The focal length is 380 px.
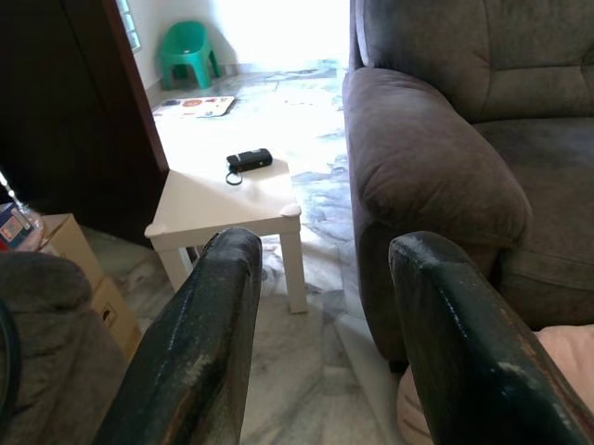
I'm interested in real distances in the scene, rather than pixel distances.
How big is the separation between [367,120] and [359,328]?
0.57 m

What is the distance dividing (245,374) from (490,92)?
1.05m

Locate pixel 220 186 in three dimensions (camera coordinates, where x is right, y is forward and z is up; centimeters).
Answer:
(-19.9, 97.4, 8.4)

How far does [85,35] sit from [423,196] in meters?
0.87

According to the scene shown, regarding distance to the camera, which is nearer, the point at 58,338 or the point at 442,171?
the point at 58,338

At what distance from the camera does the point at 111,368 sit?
1.835 feet

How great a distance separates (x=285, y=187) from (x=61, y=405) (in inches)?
24.94

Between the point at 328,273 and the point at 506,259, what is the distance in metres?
0.63

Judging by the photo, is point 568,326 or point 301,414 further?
point 301,414

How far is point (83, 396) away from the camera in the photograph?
19.35 inches

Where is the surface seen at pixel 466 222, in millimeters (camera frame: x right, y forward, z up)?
(240, 528, -4)

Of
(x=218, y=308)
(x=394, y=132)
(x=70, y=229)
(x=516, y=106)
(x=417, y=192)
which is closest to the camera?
(x=218, y=308)

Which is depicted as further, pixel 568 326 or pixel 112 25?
pixel 112 25

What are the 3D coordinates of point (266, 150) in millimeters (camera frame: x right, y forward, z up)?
(-86, 1061, 193)

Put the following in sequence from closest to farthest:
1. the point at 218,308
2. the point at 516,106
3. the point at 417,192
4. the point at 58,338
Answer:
the point at 218,308 → the point at 58,338 → the point at 417,192 → the point at 516,106

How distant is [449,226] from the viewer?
1.752 feet

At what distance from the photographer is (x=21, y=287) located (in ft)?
1.33

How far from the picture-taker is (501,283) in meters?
0.63

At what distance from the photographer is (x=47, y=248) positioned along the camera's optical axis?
0.73m

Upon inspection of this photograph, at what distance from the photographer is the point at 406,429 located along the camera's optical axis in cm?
71.5

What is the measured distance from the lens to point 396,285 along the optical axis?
4.01 inches

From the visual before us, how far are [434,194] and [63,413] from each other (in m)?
0.55

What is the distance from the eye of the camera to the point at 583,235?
2.006 ft
